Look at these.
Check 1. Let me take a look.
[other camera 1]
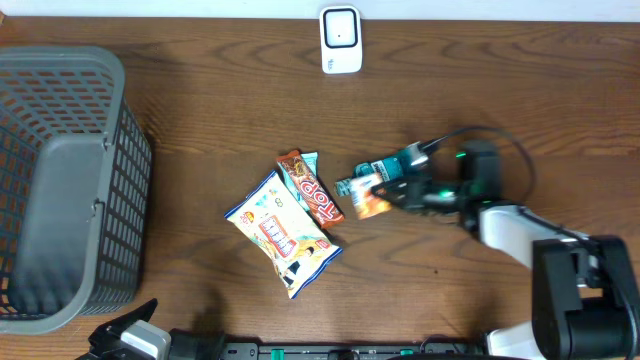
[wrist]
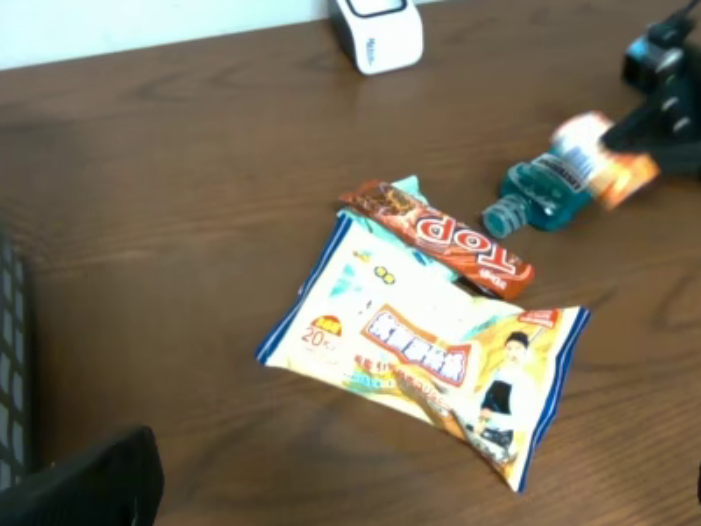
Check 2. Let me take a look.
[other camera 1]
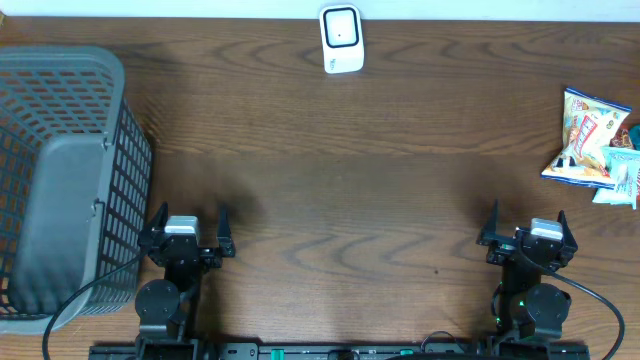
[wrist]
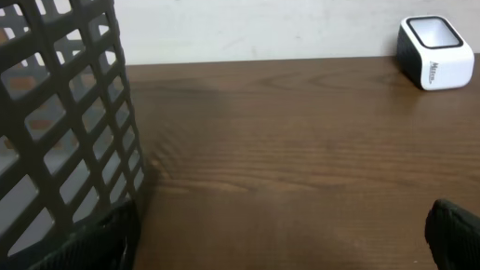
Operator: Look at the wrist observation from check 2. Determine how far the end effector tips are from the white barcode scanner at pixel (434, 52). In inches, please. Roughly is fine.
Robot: 17
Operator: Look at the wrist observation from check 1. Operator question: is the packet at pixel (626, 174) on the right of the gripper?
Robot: yep
